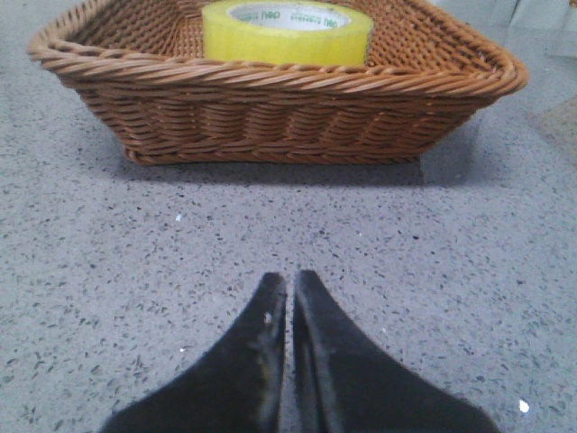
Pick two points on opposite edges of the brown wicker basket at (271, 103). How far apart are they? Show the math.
True size ≈ 21.3 cm
Edge pixels: (62, 82), (526, 82)
Size in the image = 526 − 62 = 464 px
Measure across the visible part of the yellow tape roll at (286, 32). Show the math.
True size ≈ 10.2 cm
Edge pixels: (203, 30), (370, 34)
Size in the image = √((370 − 203)² + (34 − 30)²) = 167 px
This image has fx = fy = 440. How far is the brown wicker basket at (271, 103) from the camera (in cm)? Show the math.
Distance = focal length × true size / size in the image = 440 × 21.3 / 464 = 20.2 cm
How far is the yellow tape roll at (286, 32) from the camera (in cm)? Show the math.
Distance = focal length × true size / size in the image = 440 × 10.2 / 167 = 26.9 cm
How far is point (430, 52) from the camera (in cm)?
30.8
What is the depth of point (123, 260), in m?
0.19
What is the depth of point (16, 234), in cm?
19.7
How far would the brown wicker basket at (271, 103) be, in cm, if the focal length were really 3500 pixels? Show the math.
Distance = focal length × true size / size in the image = 3500 × 21.3 / 464 = 160.7 cm
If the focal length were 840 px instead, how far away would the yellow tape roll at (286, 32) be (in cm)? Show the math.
Distance = focal length × true size / size in the image = 840 × 10.2 / 167 = 51.3 cm
